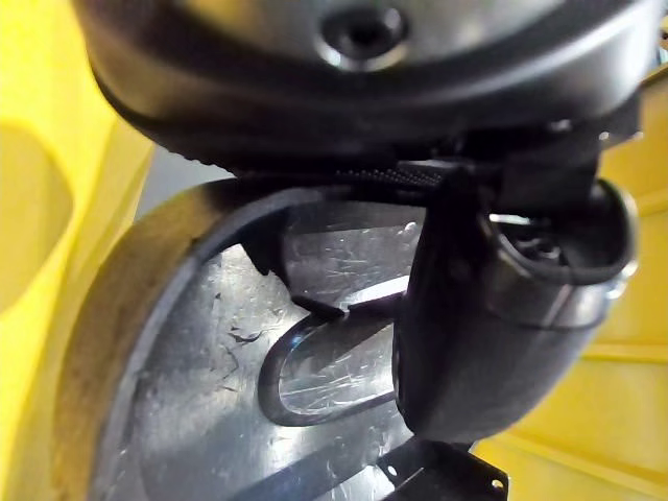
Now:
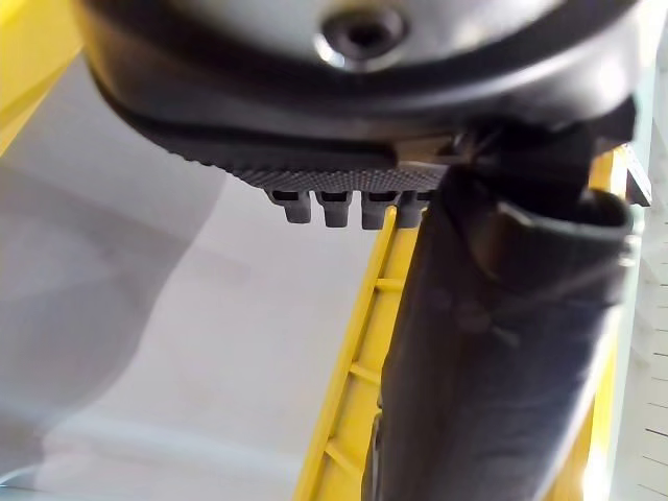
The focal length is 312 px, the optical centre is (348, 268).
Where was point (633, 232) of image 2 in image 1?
moved
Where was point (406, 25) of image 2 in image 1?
on the gripper
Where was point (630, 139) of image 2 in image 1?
moved
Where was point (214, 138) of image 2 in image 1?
on the gripper
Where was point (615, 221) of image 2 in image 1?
on the gripper
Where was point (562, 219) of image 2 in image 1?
on the gripper
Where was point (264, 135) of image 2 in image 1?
on the gripper
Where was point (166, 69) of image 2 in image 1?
on the gripper
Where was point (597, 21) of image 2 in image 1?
on the gripper
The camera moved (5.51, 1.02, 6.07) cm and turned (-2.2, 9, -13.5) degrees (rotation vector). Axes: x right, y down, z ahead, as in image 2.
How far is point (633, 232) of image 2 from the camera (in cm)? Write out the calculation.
Match in image 1: it moved, so can't triangulate
Depth by eye: about 4.6 cm
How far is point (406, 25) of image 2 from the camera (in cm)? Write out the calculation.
Match in image 1: it moves with the camera, so can't triangulate
Depth by eye: about 4.1 cm
